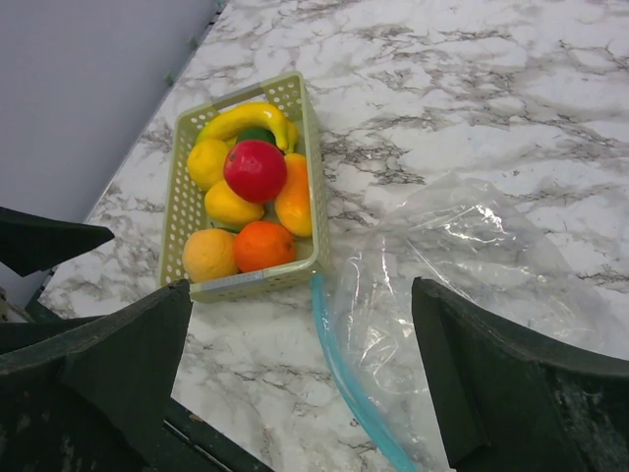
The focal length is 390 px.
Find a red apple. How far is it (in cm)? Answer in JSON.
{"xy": [254, 171], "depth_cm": 44.8}
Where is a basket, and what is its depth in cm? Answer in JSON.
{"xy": [187, 216], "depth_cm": 54.3}
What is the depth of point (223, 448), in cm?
44.5
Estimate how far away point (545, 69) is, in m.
0.491
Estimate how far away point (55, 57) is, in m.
0.629
